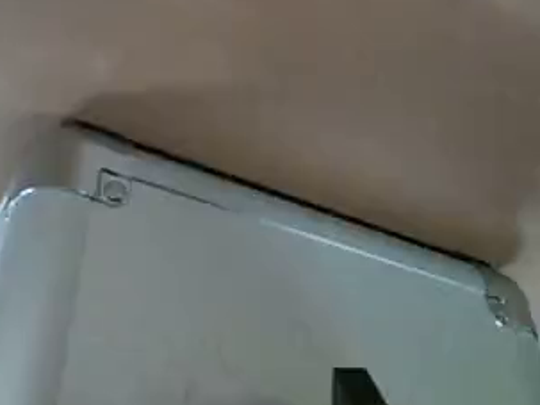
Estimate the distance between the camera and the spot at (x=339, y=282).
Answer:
7.2 inches.
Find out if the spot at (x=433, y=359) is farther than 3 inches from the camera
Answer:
Yep.
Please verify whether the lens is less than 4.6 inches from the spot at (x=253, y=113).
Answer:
Nope.
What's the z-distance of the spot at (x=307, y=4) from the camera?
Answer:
5.5 inches.
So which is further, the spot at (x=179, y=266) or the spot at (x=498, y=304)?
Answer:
The spot at (x=498, y=304).
